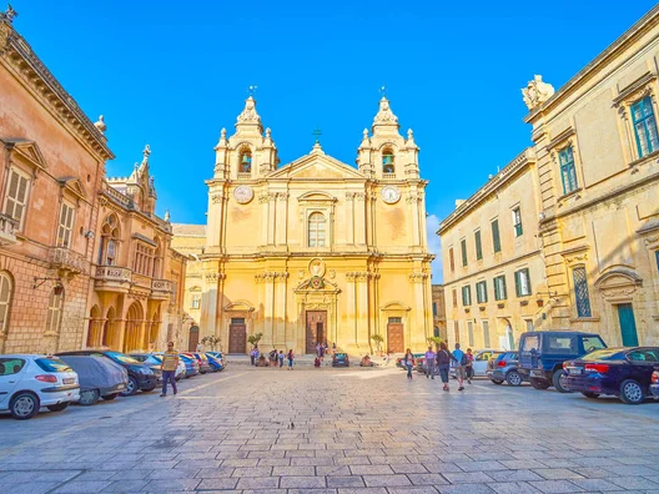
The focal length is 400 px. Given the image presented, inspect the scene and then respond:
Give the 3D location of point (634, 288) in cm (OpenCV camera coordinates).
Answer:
(977, 134, 1296)

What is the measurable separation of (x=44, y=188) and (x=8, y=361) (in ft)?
27.8

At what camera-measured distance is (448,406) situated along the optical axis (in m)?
9.44

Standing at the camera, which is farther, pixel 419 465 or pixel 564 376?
pixel 564 376

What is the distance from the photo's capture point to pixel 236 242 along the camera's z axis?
35223 millimetres

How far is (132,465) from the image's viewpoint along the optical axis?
4747 millimetres

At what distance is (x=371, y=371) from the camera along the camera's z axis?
23.3 meters

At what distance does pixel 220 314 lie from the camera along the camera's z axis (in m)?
33.1

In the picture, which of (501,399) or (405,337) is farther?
(405,337)

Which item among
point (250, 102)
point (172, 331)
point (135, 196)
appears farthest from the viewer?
point (250, 102)

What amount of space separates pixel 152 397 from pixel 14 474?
7.58m

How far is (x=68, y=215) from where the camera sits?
1628 centimetres

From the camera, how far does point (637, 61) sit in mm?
13322

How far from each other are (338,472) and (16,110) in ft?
49.9

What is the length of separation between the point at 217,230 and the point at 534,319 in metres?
25.8

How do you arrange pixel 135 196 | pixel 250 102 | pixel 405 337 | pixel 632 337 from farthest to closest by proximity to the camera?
1. pixel 250 102
2. pixel 405 337
3. pixel 135 196
4. pixel 632 337

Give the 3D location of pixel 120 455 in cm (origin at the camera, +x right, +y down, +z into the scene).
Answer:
(-269, 269, 518)

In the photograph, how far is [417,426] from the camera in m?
7.06

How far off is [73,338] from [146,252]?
7.68 metres

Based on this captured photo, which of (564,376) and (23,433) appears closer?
(23,433)

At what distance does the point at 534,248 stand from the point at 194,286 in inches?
1386

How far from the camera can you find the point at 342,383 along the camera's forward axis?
1553cm

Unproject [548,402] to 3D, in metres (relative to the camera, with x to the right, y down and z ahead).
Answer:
(5.35, 3.79, 9.87)
